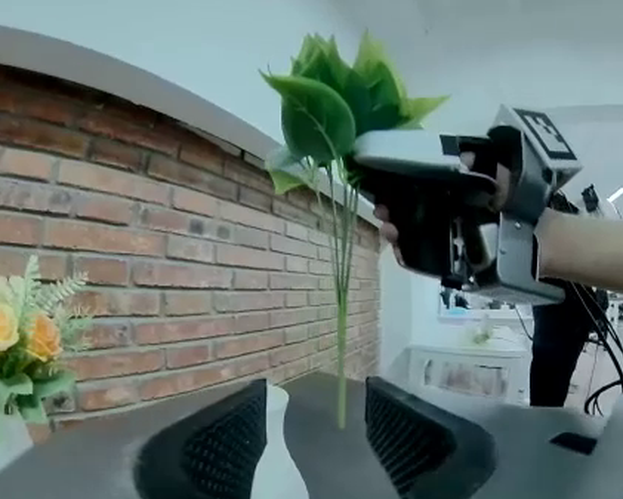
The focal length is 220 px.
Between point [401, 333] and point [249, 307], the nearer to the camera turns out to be point [249, 307].
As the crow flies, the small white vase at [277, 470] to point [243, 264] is 49.1 centimeters.
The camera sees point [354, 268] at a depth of 109.8 centimeters.
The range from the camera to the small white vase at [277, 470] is 16.2 centimeters.
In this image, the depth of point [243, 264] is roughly 59.3 centimeters.
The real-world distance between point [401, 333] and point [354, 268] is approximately 53.3 centimeters.
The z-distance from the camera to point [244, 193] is 62.3 centimeters.
